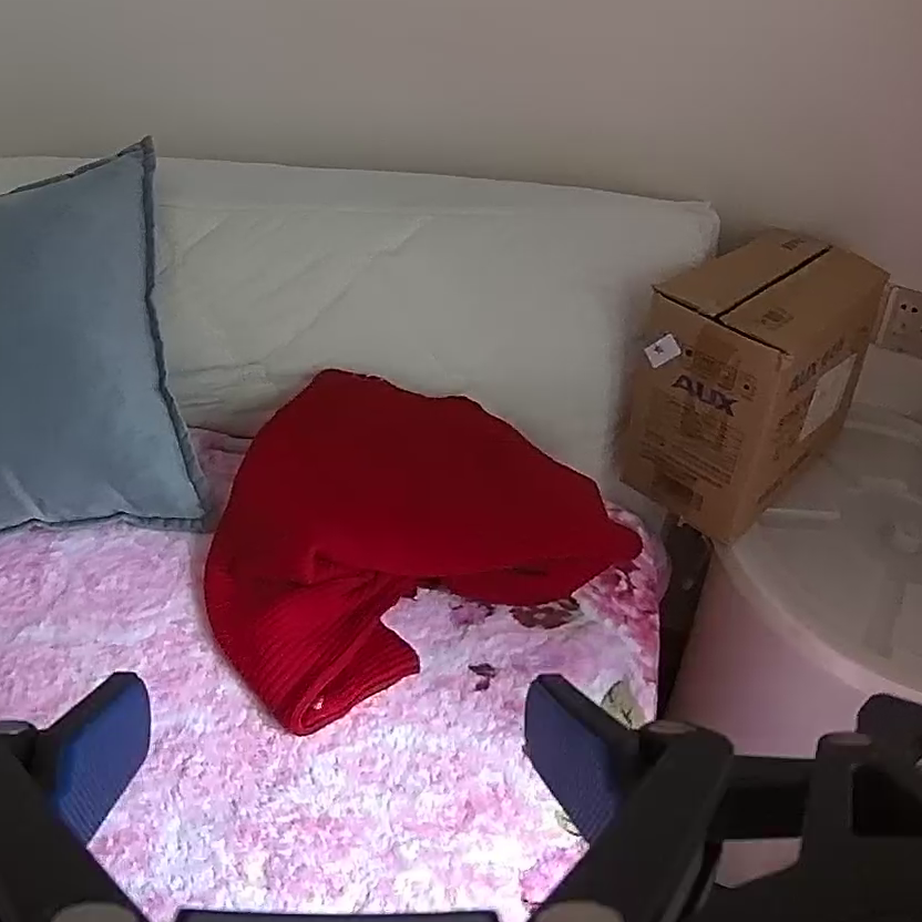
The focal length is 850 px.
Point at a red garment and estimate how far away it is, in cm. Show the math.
Location: (389, 512)
Edge pixels: (202, 608), (537, 446)
Apparent size = √((537 - 202)² + (608 - 446)²) = 372 px
Real size ≈ 33.5 cm
Depth = focal length · real size / apparent size = 850 · 33.5 / 372 = 76.5 cm
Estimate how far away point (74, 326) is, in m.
0.783
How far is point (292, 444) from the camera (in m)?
0.776
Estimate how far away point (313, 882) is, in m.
0.548
